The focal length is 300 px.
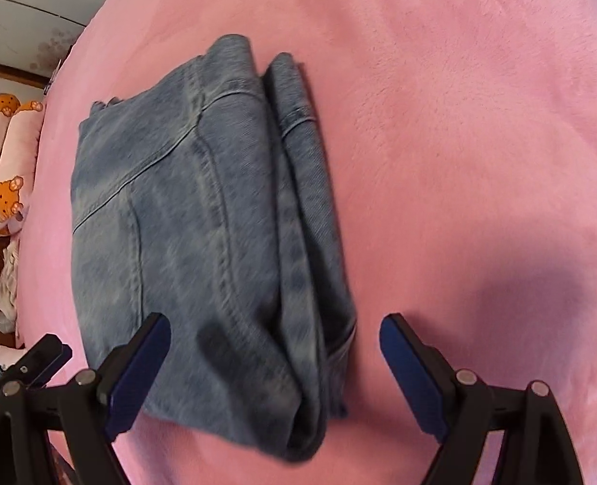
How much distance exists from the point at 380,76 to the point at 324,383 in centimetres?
15.6

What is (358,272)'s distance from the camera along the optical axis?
141 mm

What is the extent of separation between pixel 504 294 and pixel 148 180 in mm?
207

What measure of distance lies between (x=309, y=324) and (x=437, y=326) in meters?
0.059

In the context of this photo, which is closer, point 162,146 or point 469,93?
point 469,93

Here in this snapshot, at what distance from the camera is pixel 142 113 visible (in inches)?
7.13

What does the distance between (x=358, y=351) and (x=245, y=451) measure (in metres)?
0.118

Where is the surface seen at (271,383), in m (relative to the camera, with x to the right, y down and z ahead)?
(-0.011, 0.059, 0.113)

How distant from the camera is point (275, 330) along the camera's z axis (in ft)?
0.398

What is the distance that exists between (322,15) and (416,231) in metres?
0.160

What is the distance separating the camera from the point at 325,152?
0.505ft

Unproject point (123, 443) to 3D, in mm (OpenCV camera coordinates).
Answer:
(-216, 264, 263)

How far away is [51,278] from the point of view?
0.458 metres

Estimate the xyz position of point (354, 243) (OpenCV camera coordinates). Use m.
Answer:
(0.027, 0.000, 0.143)

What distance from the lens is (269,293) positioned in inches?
4.78

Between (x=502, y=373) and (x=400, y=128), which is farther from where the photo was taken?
(x=400, y=128)

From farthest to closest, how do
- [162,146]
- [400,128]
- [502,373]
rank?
[162,146], [400,128], [502,373]

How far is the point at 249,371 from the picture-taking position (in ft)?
0.384

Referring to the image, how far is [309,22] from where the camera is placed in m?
0.166

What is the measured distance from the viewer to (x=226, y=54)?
143 mm

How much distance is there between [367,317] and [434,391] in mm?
67

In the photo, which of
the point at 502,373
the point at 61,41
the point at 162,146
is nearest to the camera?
the point at 502,373

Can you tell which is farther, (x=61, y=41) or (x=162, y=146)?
(x=61, y=41)
